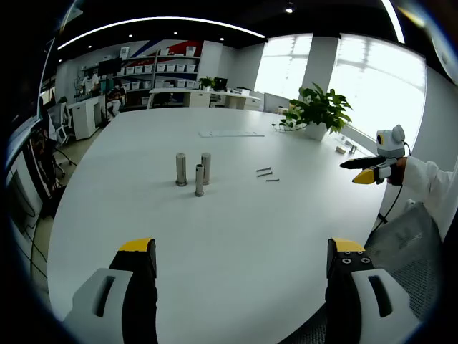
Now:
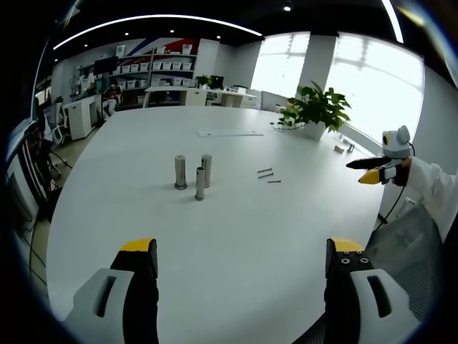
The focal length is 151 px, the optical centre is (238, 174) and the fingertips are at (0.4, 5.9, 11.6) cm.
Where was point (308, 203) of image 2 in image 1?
[308, 202]
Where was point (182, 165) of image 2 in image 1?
[183, 163]
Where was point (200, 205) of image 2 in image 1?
[199, 201]
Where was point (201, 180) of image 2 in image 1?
[200, 177]
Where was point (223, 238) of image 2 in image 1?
[221, 234]
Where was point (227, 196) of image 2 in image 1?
[227, 193]
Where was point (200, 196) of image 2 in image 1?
[199, 192]
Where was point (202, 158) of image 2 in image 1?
[201, 156]
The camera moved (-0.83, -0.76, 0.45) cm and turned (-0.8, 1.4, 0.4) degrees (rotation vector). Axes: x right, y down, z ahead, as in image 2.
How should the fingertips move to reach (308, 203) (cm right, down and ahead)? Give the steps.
Match in image 1: (308, 202)
Lens distortion: small
With the camera's turn undone = (308, 202) rotated by (0.8, -1.4, -0.4) degrees = (304, 199)
Parallax in x = 304 − 308 = -4 px, too small to triangulate
Depth ≈ 31.9 cm
Right of the camera ≈ 16.3 cm
Down from the camera ≈ 6.5 cm
Offset = (right, down, depth) − fingertips = (16.3, 6.5, 31.9) − (0.4, 5.9, 11.6) = (15.9, 0.6, 20.3) cm
Between the fingers? no
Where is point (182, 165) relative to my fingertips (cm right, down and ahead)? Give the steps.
Match in image 1: (183, 163)
Lens distortion: small
With the camera's turn undone = (183, 163) rotated by (0.8, -1.4, -0.4) degrees = (179, 161)
Parallax in y = 161 − 165 = -4 px, too small to triangulate
Depth ≈ 26.0 cm
Right of the camera ≈ -10.0 cm
Down from the camera ≈ -1.6 cm
Offset = (right, down, depth) − fingertips = (-10.0, -1.6, 26.0) − (0.4, 5.9, 11.6) = (-10.4, -7.5, 14.4) cm
Between the fingers? no
